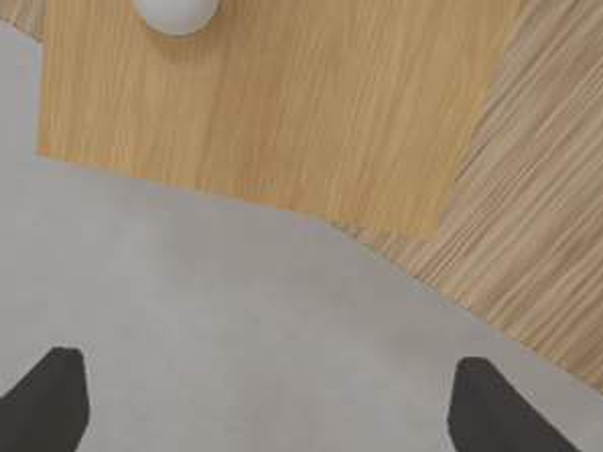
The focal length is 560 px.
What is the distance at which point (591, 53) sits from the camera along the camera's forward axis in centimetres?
41.5

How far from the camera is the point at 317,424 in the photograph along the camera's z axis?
141.8 cm

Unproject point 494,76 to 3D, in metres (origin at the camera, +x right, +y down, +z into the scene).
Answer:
(0.139, -0.109, 0.417)

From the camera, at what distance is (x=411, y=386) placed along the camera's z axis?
1.389 metres

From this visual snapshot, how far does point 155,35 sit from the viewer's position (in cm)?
39.1

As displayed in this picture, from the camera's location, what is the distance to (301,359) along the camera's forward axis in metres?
1.342

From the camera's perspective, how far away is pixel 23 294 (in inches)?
48.62

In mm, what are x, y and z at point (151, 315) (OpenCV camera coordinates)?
(-351, 209, 1273)

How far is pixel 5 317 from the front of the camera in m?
1.253

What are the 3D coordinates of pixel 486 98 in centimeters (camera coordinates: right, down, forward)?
(13.6, -9.4, 42.2)

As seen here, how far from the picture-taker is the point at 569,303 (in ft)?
1.615

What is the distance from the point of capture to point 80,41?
1.276 ft
